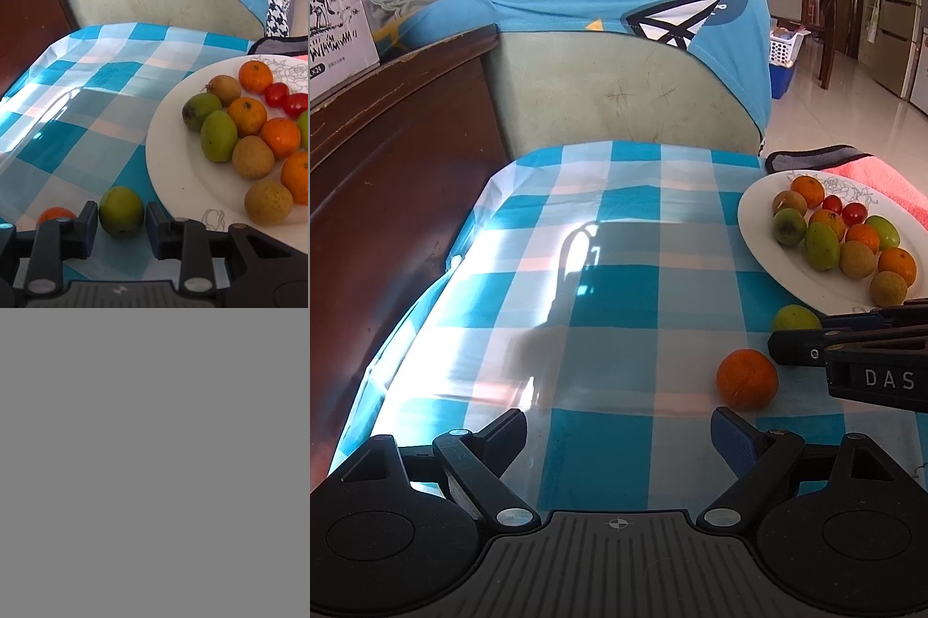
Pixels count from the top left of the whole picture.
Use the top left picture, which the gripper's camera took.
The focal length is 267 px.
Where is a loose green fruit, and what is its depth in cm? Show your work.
Location: (121, 216)
Edge pixels: (121, 186), (121, 237)
Span in the image = 237 - 186 = 51 px
Actual span ≈ 2.8 cm
Depth = focal length * actual span / span in the image = 267 * 2.8 / 51 = 14.7 cm
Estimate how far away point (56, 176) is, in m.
0.223
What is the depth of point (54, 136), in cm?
25.9
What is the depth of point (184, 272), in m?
0.063
